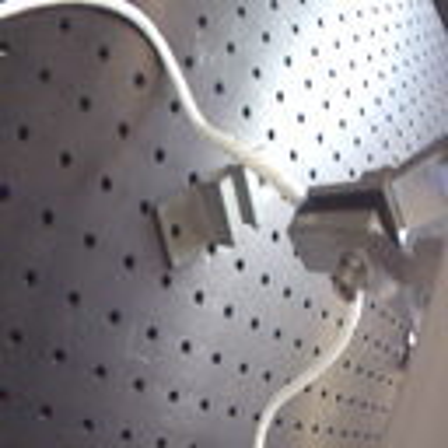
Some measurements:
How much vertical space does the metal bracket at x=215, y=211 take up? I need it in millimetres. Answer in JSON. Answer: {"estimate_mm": 28}
